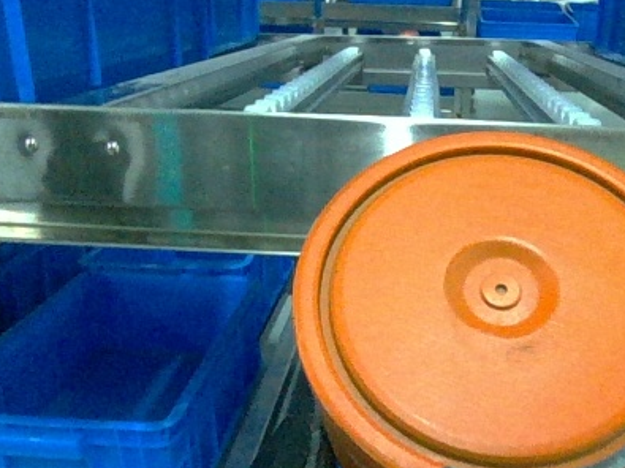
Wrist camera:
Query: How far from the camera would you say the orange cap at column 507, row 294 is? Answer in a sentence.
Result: The estimated depth of the orange cap at column 507, row 294 from the camera is 65 millimetres.
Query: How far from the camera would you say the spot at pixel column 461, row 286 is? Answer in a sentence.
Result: The estimated depth of the spot at pixel column 461, row 286 from the camera is 66 millimetres.
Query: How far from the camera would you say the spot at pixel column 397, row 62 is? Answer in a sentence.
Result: The estimated depth of the spot at pixel column 397, row 62 from the camera is 1279 millimetres.
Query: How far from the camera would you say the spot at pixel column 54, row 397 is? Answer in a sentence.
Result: The estimated depth of the spot at pixel column 54, row 397 from the camera is 1061 millimetres.
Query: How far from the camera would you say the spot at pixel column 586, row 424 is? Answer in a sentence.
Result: The estimated depth of the spot at pixel column 586, row 424 from the camera is 57 millimetres.
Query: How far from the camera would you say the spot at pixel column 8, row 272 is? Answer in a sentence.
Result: The estimated depth of the spot at pixel column 8, row 272 from the camera is 1208 millimetres.
